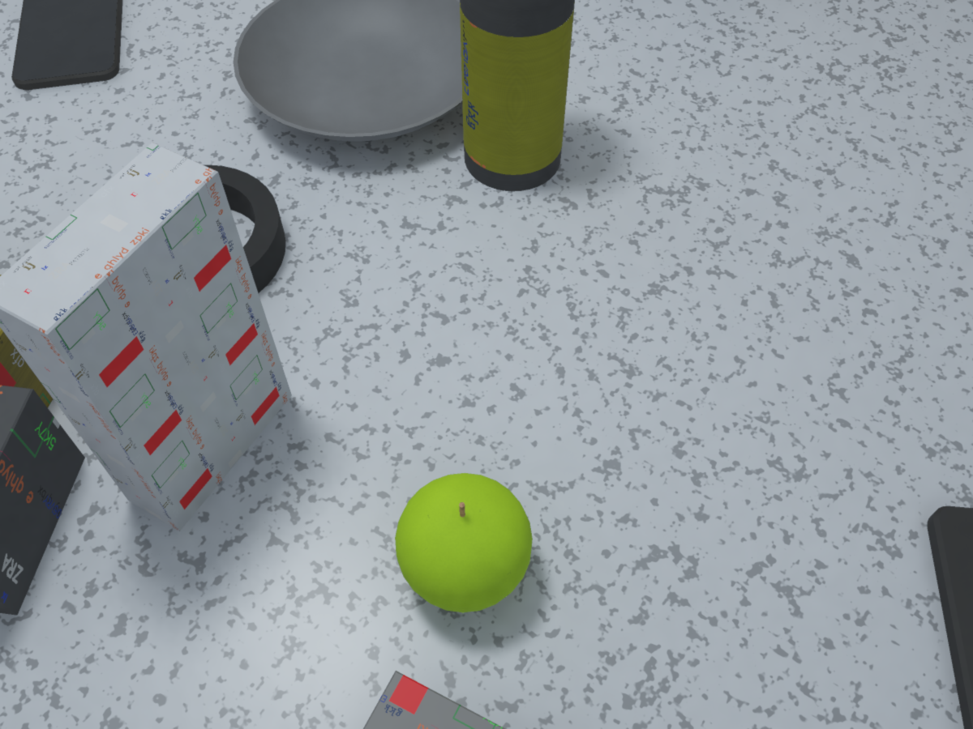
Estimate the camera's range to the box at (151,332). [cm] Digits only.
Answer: 37.9
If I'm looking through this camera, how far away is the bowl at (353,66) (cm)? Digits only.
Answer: 67.1
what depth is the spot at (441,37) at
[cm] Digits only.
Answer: 67.5
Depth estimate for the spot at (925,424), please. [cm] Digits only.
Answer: 50.4
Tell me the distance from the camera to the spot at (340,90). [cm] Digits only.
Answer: 65.6
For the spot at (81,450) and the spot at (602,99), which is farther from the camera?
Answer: spot at (602,99)
